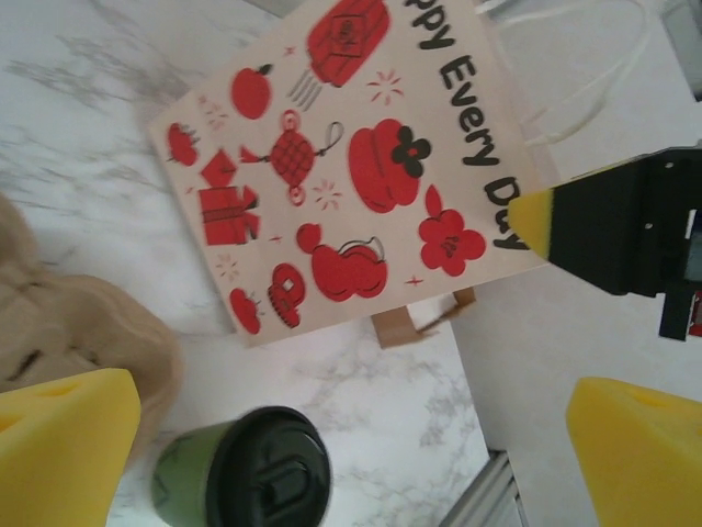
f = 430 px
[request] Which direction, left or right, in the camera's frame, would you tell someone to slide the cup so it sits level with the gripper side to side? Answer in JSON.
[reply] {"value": "right"}
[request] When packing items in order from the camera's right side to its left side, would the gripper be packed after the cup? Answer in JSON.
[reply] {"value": "no"}
